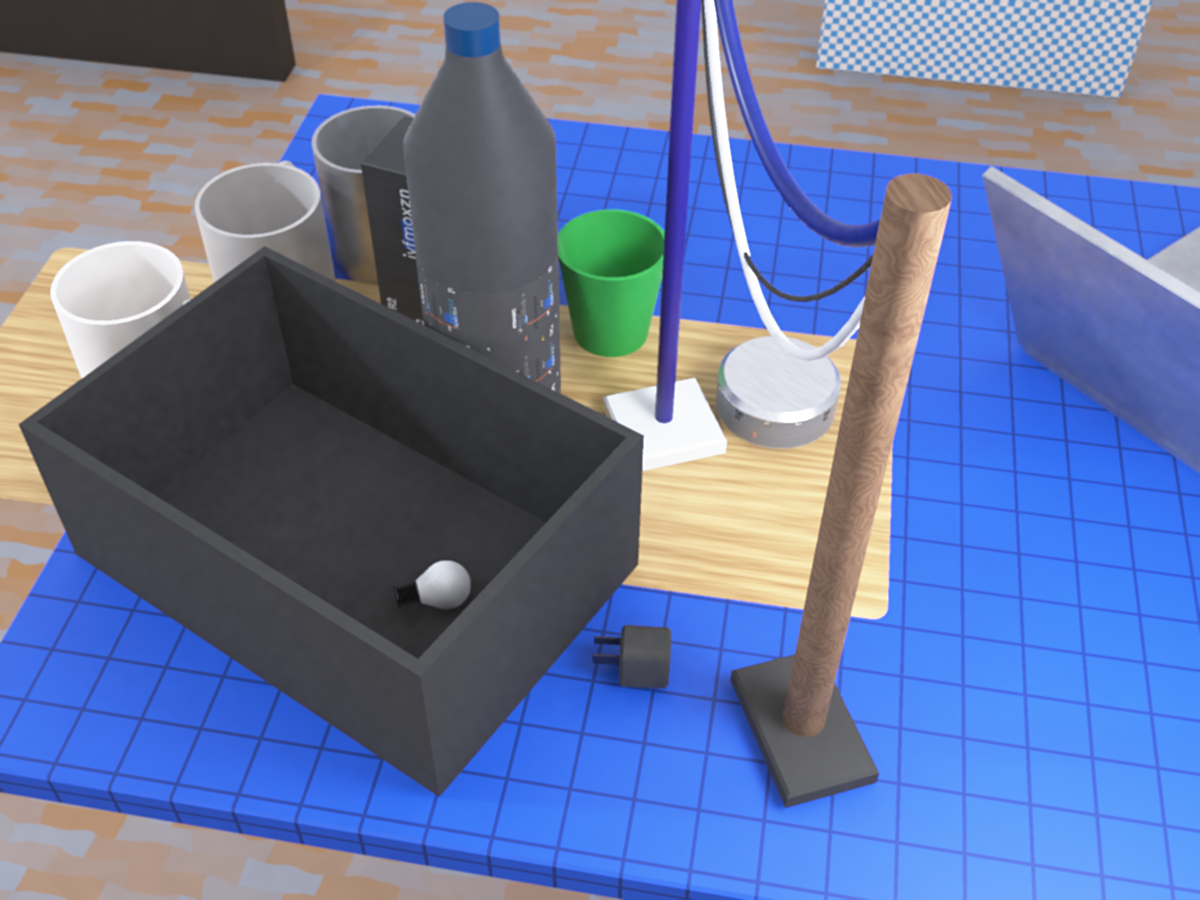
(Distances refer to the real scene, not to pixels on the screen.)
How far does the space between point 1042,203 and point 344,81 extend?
7.620 ft

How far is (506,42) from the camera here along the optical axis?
9.803ft

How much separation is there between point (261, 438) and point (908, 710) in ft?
1.53

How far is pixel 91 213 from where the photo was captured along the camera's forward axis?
255.6 cm

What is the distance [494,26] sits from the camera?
71.7 cm

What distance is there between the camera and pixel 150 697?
0.79 m

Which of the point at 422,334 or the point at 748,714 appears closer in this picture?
the point at 748,714

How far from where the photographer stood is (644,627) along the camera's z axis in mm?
787

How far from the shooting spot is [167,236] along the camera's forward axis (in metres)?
2.51

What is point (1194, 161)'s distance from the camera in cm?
269.8

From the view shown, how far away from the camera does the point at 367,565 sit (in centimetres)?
85.7

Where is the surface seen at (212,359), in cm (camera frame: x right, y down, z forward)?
(-25.4, -5.9, 88.4)

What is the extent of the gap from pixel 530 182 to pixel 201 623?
325 mm

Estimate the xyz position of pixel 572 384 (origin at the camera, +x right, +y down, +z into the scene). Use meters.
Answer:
(-0.020, -0.047, 0.975)

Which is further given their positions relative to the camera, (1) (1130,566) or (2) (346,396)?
(2) (346,396)

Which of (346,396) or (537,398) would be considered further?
(346,396)

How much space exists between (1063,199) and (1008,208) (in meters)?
0.34
